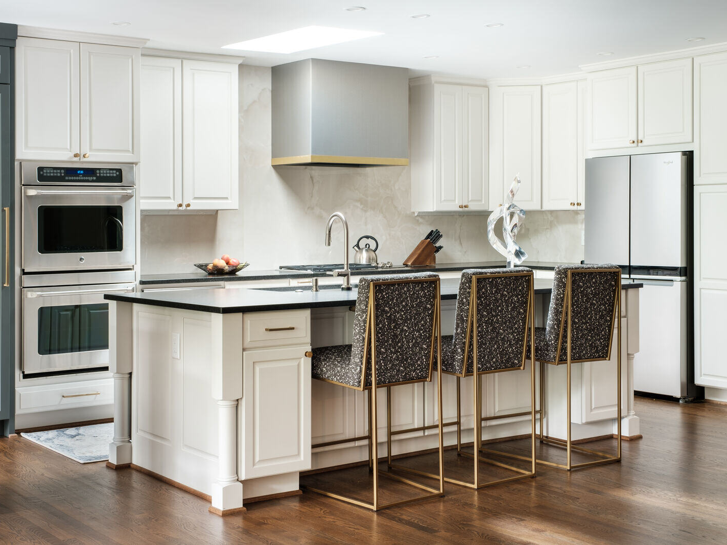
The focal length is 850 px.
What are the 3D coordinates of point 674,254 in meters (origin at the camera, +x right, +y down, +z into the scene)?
(2.11, -0.12, 5.74)

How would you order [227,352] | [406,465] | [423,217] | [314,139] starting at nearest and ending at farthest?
1. [227,352]
2. [406,465]
3. [314,139]
4. [423,217]

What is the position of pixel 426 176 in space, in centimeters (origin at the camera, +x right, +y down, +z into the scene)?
(51, -77, 682)

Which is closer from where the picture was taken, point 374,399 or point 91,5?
point 374,399

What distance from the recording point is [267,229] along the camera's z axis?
639 cm

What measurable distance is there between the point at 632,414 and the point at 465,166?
9.17ft

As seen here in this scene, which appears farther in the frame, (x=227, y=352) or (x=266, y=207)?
(x=266, y=207)

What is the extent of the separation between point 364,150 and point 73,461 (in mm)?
3023

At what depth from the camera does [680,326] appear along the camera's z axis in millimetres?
5726

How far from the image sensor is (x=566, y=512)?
340 centimetres

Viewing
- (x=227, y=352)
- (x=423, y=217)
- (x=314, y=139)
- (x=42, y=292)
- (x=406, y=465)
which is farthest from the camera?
(x=423, y=217)

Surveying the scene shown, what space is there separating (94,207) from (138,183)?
0.32 m

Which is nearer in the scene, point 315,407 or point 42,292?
point 315,407

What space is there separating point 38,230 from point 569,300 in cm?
304

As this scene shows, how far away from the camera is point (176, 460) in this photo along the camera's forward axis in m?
3.85

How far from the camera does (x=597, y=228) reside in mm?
6161

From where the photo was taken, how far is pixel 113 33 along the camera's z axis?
512 centimetres

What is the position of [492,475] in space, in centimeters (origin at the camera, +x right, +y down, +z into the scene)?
(60, 95, 396)

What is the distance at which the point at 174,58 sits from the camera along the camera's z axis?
568 centimetres

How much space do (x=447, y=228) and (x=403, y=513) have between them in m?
4.19

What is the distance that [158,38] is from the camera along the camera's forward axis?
5274mm

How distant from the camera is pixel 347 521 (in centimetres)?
333

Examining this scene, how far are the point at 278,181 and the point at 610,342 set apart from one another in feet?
10.1
